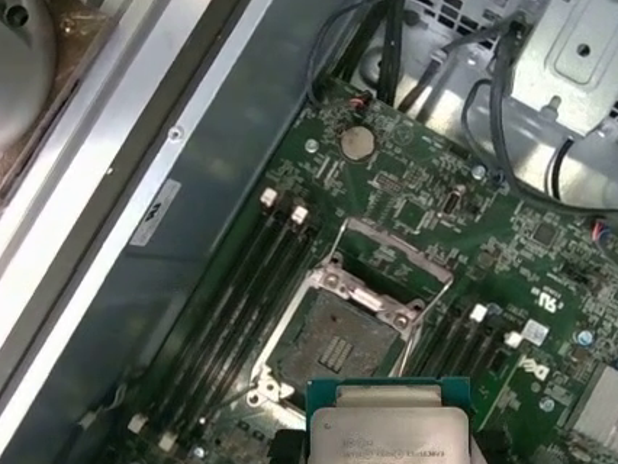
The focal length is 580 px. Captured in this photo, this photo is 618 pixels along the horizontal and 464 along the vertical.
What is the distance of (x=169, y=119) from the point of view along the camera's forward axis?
7.91 inches

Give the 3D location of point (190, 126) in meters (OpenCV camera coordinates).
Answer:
(-0.040, -0.036, 0.201)

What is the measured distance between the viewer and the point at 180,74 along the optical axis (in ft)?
0.658

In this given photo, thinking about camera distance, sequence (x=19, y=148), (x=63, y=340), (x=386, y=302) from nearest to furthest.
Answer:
(x=63, y=340)
(x=386, y=302)
(x=19, y=148)

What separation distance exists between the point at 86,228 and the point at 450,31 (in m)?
0.253

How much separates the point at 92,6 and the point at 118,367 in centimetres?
22.9

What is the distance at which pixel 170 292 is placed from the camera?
317mm

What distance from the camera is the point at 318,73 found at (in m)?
0.343

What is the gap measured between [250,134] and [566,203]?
0.643 feet

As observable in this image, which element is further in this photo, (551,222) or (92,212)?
(551,222)

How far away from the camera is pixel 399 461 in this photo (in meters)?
0.152

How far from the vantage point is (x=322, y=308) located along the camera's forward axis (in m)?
0.336

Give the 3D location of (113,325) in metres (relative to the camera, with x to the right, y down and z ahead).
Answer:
(-0.087, 0.042, 0.266)

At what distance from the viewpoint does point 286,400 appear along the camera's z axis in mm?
334

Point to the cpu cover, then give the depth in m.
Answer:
(388,255), 0.337 m

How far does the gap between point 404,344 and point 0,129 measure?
27.6cm

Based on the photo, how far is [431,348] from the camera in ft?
1.069

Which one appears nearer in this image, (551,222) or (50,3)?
(551,222)
